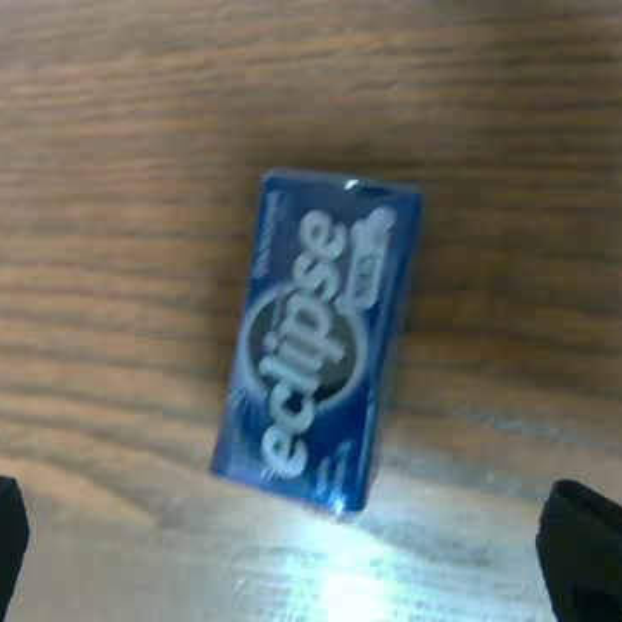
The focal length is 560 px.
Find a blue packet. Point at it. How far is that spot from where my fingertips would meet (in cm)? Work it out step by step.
Where the fingertips would meet: pixel (271, 511), depth ~ 9.5 cm
Blue packet: pixel (336, 239), depth ~ 12.9 cm
Ahead = object depth - fingertip depth = 12.9 - 9.5 = 3.4 cm
Right of the fingertips ~ 1.4 cm
Down from the fingertips ~ -5.1 cm
Total distance = sqrt(ahead**2 + right**2 + down**2) = sqrt(3.4**2 + 1.4**2 + (-5.1)**2) = 6.3 cm
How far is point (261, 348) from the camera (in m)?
0.133
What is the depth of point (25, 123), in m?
0.179
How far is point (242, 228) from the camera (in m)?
0.159
